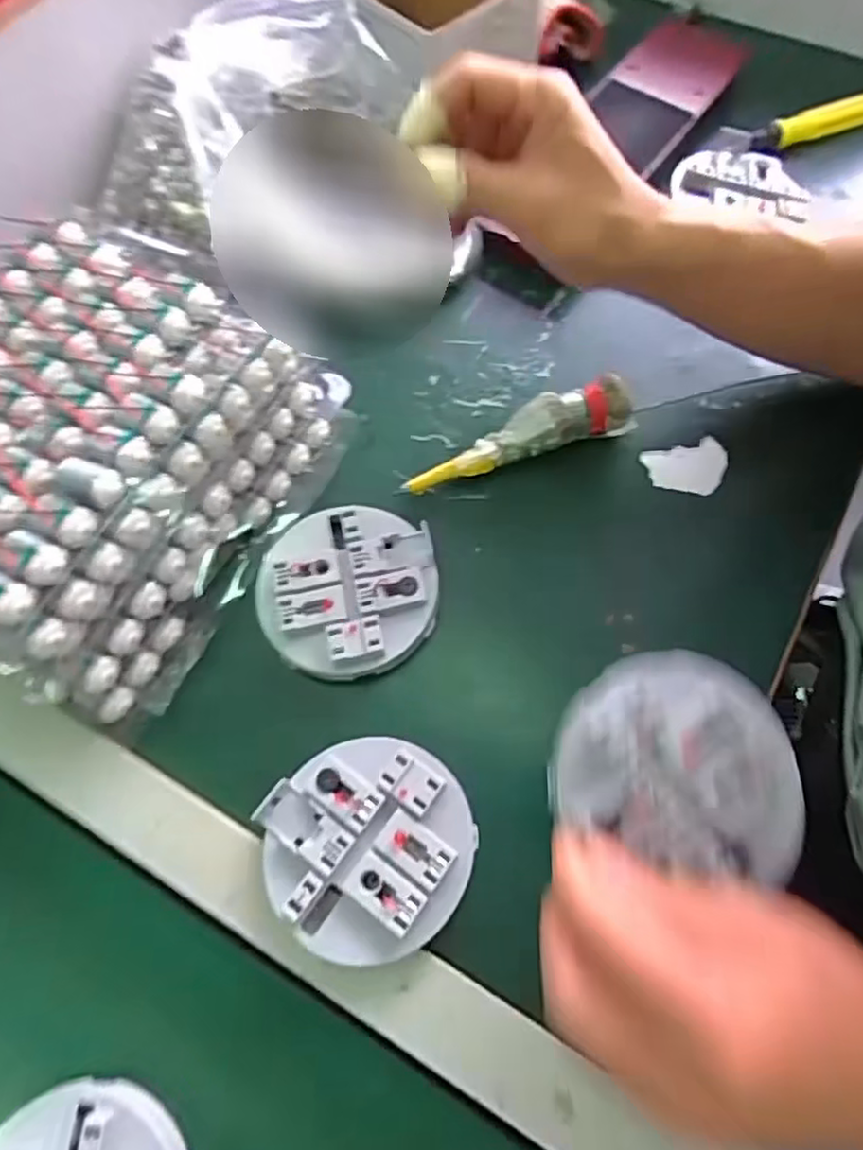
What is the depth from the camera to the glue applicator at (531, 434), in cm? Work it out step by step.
Edges: (405, 482), (632, 413)
Real size across the line of sight ≈ 15.1 cm
Size in pixels = √((632 − 405)² + (482 − 413)²) = 237 px
Focal length ≈ 650 px
Depth = focal length × real size / size in pixels = 650 × 15.1 / 237 = 41.4 cm
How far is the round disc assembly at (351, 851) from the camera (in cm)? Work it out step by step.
Edges: (367, 736), (367, 967)
Real size across the line of sight ≈ 11.6 cm
Size in pixels = 967 − 736 = 231 px
Depth = focal length × real size / size in pixels = 650 × 11.6 / 231 = 32.6 cm
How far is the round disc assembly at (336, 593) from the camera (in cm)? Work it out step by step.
Edges: (254, 593), (439, 593)
Real size across the line of sight ≈ 10.8 cm
Size in pixels = 439 − 254 = 185 px
Depth = focal length × real size / size in pixels = 650 × 10.8 / 185 = 37.9 cm
